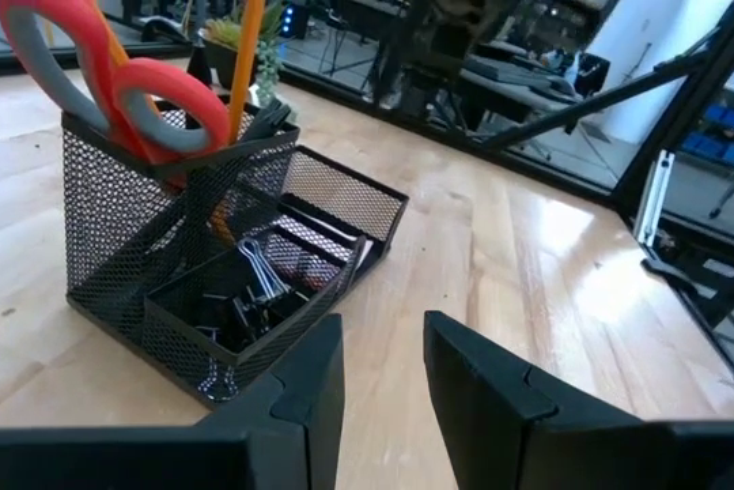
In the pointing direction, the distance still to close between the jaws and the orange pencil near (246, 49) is 109 mm.
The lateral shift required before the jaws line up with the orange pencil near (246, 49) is 50 mm left.
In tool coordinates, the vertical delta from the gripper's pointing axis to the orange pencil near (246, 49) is 72 mm up.
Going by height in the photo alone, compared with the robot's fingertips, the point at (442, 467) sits lower.
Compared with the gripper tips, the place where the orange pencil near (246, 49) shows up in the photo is higher.
